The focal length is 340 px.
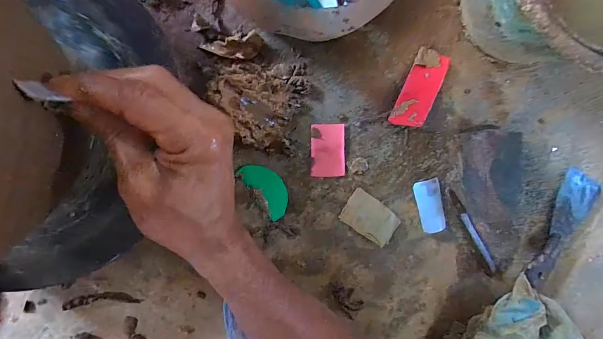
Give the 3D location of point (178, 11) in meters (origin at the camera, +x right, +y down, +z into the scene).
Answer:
(-0.155, -0.198, 0.421)

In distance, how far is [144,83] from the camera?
207mm

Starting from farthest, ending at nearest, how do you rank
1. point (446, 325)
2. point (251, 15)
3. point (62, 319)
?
point (446, 325) → point (62, 319) → point (251, 15)

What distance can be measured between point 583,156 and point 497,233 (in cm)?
18.5

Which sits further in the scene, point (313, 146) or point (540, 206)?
point (540, 206)

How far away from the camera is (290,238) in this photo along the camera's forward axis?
18.31 inches

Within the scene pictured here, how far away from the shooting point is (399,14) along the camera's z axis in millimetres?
459

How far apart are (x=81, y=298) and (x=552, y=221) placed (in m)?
0.67

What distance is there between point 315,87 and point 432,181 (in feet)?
0.70

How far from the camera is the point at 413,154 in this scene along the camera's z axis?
0.48 meters

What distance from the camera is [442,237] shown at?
49.3 centimetres

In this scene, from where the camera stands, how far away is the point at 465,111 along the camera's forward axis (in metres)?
0.48

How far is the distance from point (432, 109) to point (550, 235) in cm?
26.5

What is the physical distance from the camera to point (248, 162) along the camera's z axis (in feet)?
1.47

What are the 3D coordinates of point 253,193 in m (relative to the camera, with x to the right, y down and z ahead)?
(-0.065, 0.032, 0.452)

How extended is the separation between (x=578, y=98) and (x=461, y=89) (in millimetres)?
181

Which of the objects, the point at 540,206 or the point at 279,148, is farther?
the point at 540,206

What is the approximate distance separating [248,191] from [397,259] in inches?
9.30

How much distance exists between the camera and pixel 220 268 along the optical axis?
238 millimetres

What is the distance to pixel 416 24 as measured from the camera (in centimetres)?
46.1

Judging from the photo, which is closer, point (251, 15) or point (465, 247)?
point (251, 15)

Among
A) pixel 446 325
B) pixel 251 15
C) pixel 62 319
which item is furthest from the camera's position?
pixel 446 325

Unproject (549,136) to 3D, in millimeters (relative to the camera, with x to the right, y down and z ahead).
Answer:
(375, -50, 509)
